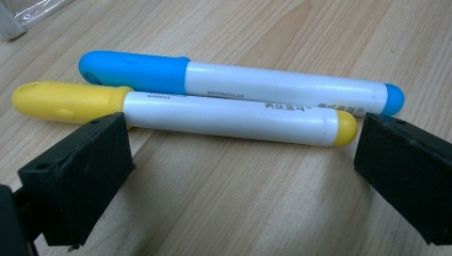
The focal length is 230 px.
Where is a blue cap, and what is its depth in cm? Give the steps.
Position in the image: (149, 73)
Opposite edges: (78, 67), (185, 75)
Apparent size = sqrt((185 - 78)^2 + (75 - 67)^2) = 107 px
True size: about 4.5 cm
Depth = focal length * true size / apparent size = 230 * 4.5 / 107 = 9.7 cm
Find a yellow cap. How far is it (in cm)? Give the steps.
Position in the image: (57, 101)
Opposite edges: (12, 98), (121, 106)
Apparent size = sqrt((121 - 12)^2 + (106 - 98)^2) = 109 px
True size: about 4.3 cm
Depth = focal length * true size / apparent size = 230 * 4.3 / 109 = 9.1 cm
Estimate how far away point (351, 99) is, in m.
0.09
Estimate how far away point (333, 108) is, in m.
0.09
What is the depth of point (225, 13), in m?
0.13
